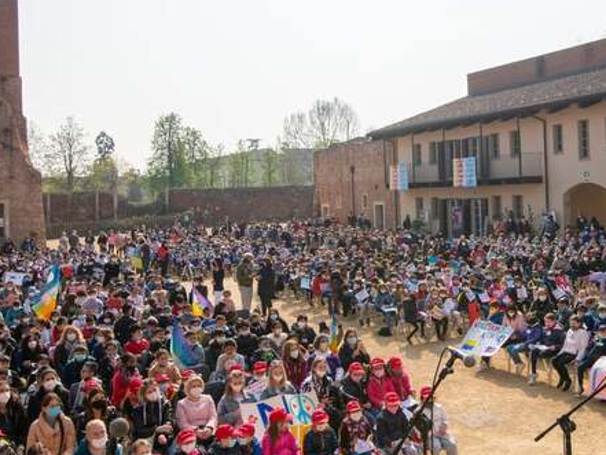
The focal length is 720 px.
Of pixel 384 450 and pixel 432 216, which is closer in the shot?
pixel 384 450

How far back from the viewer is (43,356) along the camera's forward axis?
11.7 m

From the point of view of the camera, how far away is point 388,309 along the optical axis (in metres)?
18.0

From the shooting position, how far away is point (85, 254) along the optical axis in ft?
95.8

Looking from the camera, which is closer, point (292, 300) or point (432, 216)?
point (292, 300)

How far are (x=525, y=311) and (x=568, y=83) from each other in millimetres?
18178

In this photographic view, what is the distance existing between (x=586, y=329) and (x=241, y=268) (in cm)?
1235

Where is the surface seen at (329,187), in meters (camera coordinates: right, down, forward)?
(1.90, -2.69, 48.17)

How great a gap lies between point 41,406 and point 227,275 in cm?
1923

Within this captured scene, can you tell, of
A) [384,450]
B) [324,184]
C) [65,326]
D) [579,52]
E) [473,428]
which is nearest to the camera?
[384,450]

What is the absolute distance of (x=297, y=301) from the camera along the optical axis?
24.2 m

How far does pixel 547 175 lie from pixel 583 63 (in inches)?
338

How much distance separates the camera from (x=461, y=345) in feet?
48.1

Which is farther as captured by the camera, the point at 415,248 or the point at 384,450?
the point at 415,248

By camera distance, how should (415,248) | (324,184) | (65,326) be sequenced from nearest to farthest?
(65,326), (415,248), (324,184)

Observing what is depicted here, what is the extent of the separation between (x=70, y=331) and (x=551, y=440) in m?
7.84

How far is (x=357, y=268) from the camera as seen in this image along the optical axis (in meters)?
22.1

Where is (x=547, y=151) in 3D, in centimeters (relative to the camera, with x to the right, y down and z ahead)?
(1033, -318, 2915)

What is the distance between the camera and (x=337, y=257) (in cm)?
2544

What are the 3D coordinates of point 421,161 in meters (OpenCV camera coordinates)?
(6.42, -3.55, 38.03)

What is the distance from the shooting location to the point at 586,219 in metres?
28.2

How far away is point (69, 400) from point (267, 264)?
10.2m

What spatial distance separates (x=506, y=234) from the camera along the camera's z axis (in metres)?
28.9
